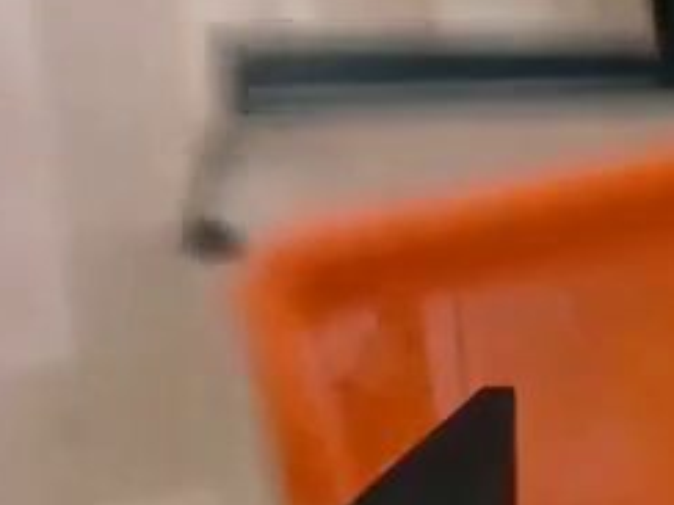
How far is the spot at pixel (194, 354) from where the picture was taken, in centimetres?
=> 33.6 centimetres
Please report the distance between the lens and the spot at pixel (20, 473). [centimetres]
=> 31.9 centimetres
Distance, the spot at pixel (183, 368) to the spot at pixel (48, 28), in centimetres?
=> 12.5 centimetres
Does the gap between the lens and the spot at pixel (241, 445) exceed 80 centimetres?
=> No
